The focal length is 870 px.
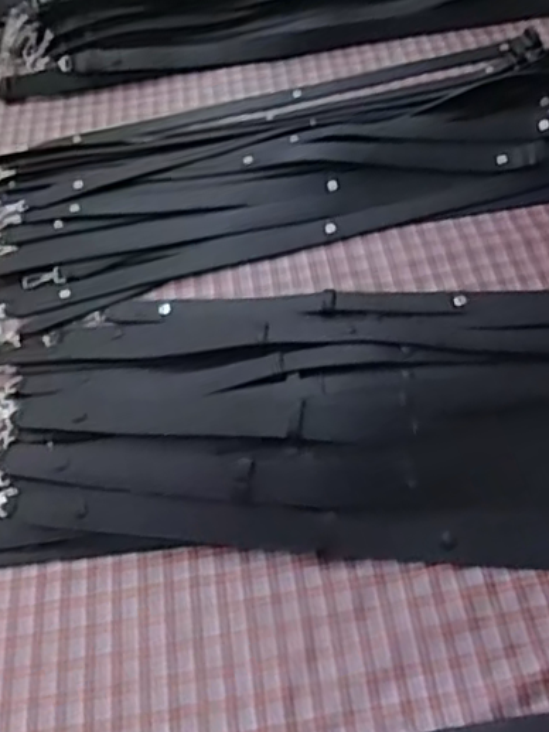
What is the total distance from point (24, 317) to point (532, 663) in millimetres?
565

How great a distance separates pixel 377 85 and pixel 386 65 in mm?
53

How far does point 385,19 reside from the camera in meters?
1.13

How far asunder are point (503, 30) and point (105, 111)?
1.740 feet

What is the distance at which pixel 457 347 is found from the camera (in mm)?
763

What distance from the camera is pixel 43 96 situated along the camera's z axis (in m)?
1.13

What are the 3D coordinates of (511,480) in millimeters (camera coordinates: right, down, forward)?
(185, 89, 675)

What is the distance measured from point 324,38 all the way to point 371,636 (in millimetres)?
810

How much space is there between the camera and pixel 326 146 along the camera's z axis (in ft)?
3.13

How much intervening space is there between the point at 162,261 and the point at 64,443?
0.24 meters

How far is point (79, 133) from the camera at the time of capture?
1.08 meters

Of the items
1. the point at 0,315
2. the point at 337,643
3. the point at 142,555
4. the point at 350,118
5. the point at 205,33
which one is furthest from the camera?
the point at 205,33

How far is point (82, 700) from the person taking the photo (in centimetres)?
63.5

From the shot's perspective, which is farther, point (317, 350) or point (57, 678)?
point (317, 350)

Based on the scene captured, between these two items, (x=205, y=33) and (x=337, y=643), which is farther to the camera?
(x=205, y=33)

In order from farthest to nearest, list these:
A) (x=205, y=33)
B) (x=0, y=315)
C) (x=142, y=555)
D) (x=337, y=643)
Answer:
(x=205, y=33) → (x=0, y=315) → (x=142, y=555) → (x=337, y=643)

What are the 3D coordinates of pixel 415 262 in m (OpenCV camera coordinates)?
(0.142, -0.104, 0.864)

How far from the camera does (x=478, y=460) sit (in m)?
0.68

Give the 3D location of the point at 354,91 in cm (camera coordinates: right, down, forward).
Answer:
(9.9, -34.0, 105.0)

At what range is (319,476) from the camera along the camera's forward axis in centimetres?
67.3

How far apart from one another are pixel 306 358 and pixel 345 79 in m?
0.49

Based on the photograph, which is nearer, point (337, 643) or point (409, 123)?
point (337, 643)

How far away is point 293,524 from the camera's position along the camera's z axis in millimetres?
674
